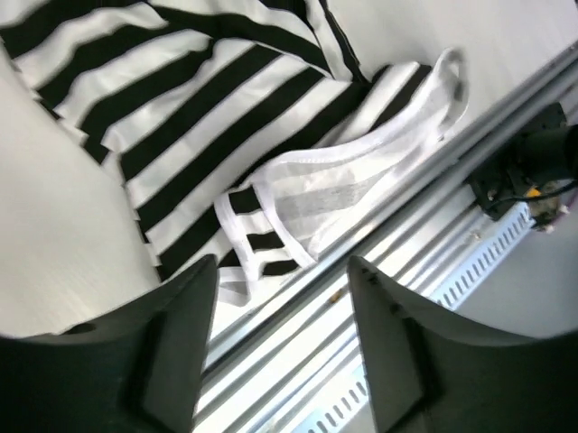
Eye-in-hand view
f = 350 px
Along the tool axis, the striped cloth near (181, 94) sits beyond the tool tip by 17.5 centimeters.
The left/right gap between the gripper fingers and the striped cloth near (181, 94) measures 8.6 centimeters left.
